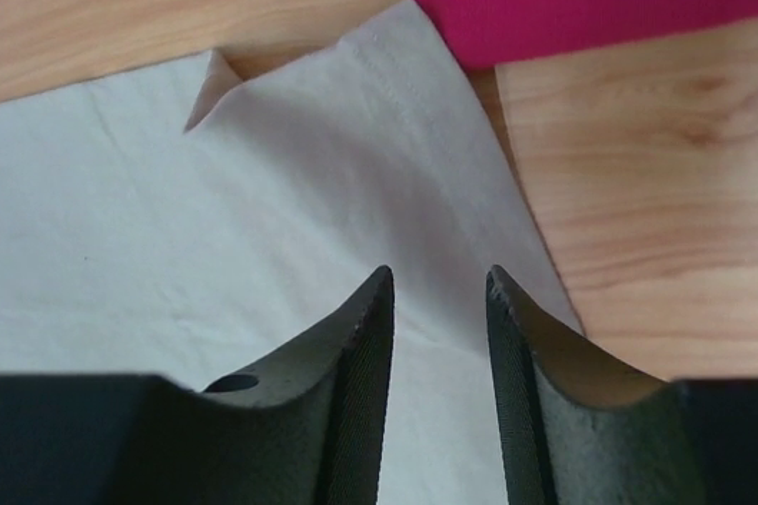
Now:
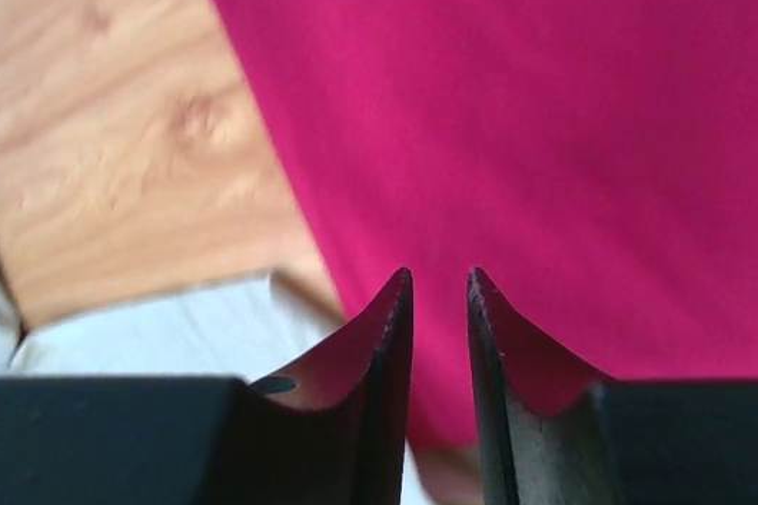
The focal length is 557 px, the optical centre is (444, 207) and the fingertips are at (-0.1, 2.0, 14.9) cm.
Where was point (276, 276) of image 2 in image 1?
[221, 54]
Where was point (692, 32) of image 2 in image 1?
out of view
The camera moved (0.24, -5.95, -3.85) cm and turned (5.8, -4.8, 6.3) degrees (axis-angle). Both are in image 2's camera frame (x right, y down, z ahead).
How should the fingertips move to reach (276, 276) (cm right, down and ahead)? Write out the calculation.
Same point in image 1: (221, 54)
Lens distortion: small
Corrected for the turn = (221, 54) rotated by (-5.8, 4.8, -6.3) degrees = (266, 138)
Shift in y = 138 - 276 = -138 px
Pixels from centre = 138 - 207 = -69 px
Depth = (focal length · move down - pixels from centre · move ahead) / shift = (557 · (-5.95) - (-69) · (-3.85)) / (-138) = (-3314.15 - 265.65) / (-138) = -3579.8 / (-138) = 25.9 cm
Right of the camera = (x - centre x) · depth / focal length = (276 - 444) · 25.9 / 557 = -7.8 cm
Down from the camera = (y - centre y) · depth / focal length = (276 - 207) · 25.9 / 557 = 3.2 cm
From the fingertips = (right, down, depth) - fingertips = (-7.8, 3.2, 25.9) - (-0.1, 2.0, 14.9) = (-7.7, 1.2, 11.0) cm
If I closed now, would that point be between the fingertips? no
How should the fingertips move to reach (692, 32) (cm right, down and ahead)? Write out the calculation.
Same point in image 1: out of view, so can't triangulate
Depth by eye ≈ 14.8 cm
Right of the camera = (x - centre x) · depth / focal length = (692 - 444) · 14.8 / 557 = 6.6 cm
Down from the camera = (y - centre y) · depth / focal length = (32 - 207) · 14.8 / 557 = -4.6 cm
From the fingertips = (right, down, depth) - fingertips = (6.6, -4.6, 14.8) - (-0.1, 2.0, 14.9) = (6.7, -6.6, -0.1) cm
If I closed now, would that point be between the fingertips? no
